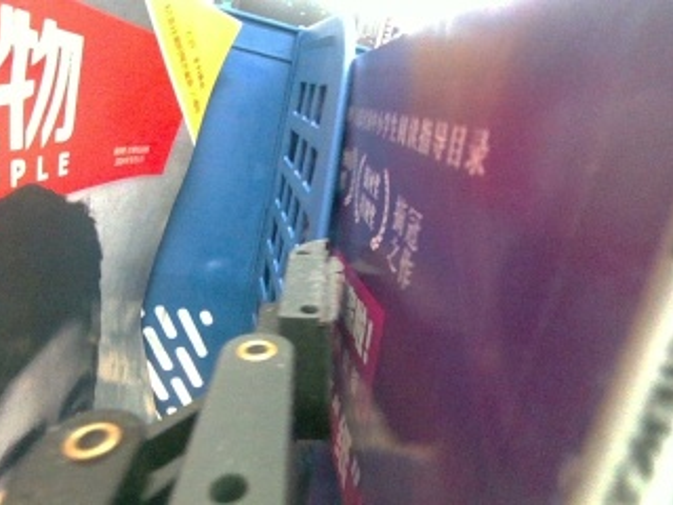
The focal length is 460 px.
> Q: distance between the point at x=70, y=135 and the point at x=72, y=337?
A: 3.8 cm B: 6.3 cm
B: 6.3 cm
> Q: distance between the point at x=314, y=139 and the point at x=329, y=87?
A: 1.7 cm B: 3.6 cm
A: 1.7 cm
> Q: distance between the point at x=120, y=87 and the point at x=55, y=188?
A: 3.8 cm B: 6.9 cm
A: 3.8 cm
> Work out whether the point at x=70, y=135 or the point at x=314, y=139 is the more distant one.
A: the point at x=314, y=139 B: the point at x=70, y=135
A: the point at x=314, y=139
> what is distance of the point at x=55, y=188 to the camera
A: 6.7 cm B: 19.6 cm C: 11.5 cm D: 33.5 cm
C: 11.5 cm
> depth from camera for the point at x=329, y=87
A: 5.1 cm B: 13.0 cm C: 8.2 cm
B: 13.0 cm
> How far from the camera would you say the point at x=120, y=87 is?
A: 7.6 cm B: 13.2 cm C: 4.4 cm
B: 13.2 cm
